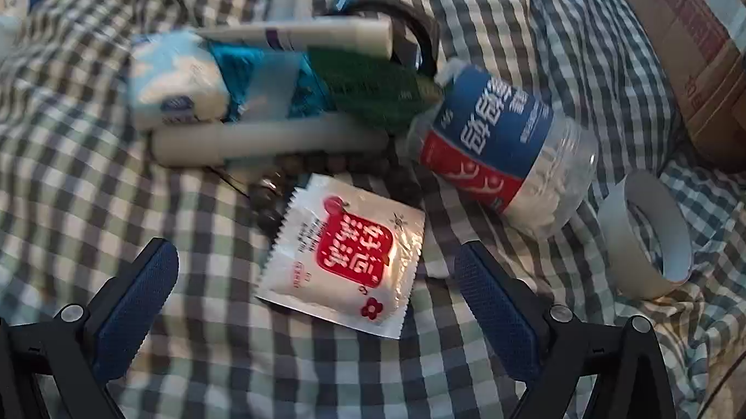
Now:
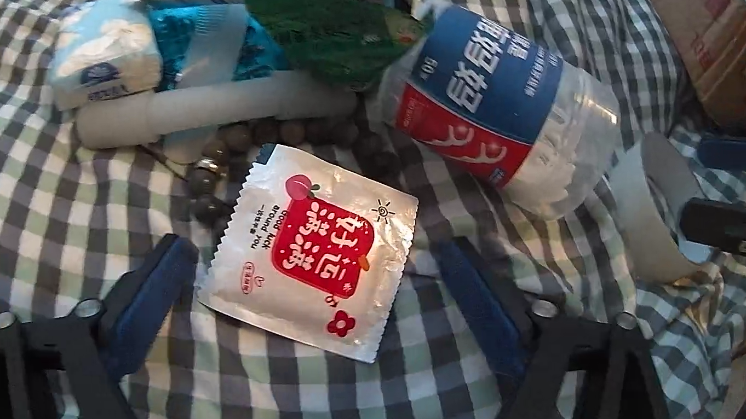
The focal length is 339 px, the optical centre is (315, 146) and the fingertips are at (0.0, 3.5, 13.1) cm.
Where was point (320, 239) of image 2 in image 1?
[352, 243]
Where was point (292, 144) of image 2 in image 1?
[333, 173]
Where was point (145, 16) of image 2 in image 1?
[210, 54]
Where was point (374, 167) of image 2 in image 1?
[401, 194]
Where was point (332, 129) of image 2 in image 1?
[368, 161]
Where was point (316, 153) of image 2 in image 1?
[353, 181]
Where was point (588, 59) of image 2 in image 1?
[585, 105]
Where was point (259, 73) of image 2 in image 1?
[309, 112]
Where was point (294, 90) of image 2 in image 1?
[339, 128]
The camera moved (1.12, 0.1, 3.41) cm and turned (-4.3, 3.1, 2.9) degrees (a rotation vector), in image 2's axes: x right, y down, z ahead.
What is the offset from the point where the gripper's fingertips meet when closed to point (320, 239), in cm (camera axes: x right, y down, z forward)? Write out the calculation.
Same point in image 1: (352, 243)
Lens distortion: too large to triangulate
Depth by eye: about 10.7 cm
Right of the camera = (x - centre x) * depth / focal length = (320 - 315) * 10.7 / 339 = 0.2 cm
Down from the camera = (y - centre y) * depth / focal length = (239 - 146) * 10.7 / 339 = 2.9 cm
From the fingertips = (right, down, depth) - fingertips = (0.2, 2.9, 10.7) - (0.0, 3.5, 13.1) = (0.2, -0.6, -2.4) cm
Would closing now pinch that exact spot? maybe
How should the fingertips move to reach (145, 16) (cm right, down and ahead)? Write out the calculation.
Same point in image 1: (210, 54)
Lens distortion: too large to triangulate
Depth by eye: about 14.5 cm
Right of the camera: about -8.5 cm
Down from the camera: about -6.5 cm
From the fingertips = (right, down, depth) - fingertips = (-8.5, -6.5, 14.5) - (0.0, 3.5, 13.1) = (-8.5, -10.0, 1.4) cm
Would closing now pinch that exact spot? no
